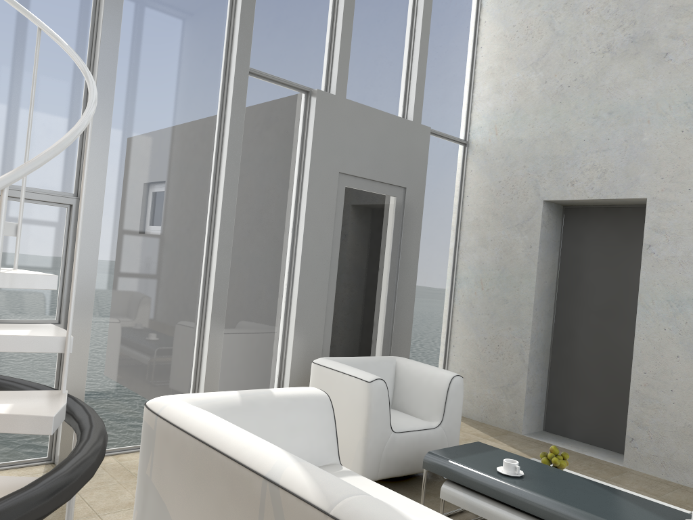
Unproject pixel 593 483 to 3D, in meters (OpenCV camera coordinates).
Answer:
(1.22, 1.11, 2.98)

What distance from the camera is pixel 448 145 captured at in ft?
19.4

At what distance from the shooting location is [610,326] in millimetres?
5180

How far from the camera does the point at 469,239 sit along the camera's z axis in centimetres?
595

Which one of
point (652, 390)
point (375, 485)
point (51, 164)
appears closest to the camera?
point (375, 485)

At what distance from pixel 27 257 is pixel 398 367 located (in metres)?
2.52

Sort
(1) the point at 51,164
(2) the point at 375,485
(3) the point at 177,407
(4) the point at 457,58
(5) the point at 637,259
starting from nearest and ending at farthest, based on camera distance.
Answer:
(3) the point at 177,407, (2) the point at 375,485, (1) the point at 51,164, (5) the point at 637,259, (4) the point at 457,58

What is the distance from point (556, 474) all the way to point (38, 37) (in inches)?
126

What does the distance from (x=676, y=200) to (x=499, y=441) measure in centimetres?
237

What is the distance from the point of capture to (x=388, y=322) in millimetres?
5356

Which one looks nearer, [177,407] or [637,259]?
[177,407]

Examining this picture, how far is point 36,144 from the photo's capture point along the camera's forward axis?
3490 mm

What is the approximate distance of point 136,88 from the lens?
3855 millimetres

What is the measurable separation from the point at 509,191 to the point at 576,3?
1.72m

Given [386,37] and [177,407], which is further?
[386,37]

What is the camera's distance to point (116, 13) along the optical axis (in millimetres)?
3639

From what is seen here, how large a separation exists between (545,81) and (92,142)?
12.9 feet

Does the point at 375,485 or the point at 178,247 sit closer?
the point at 375,485

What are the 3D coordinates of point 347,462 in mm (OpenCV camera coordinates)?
(6, 1233, 3651)

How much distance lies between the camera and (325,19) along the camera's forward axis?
483cm

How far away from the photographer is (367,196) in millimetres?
5120

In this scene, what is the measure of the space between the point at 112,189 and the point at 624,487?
3.98 metres

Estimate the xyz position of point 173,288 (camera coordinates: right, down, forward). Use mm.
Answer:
(-1181, 192, 4099)
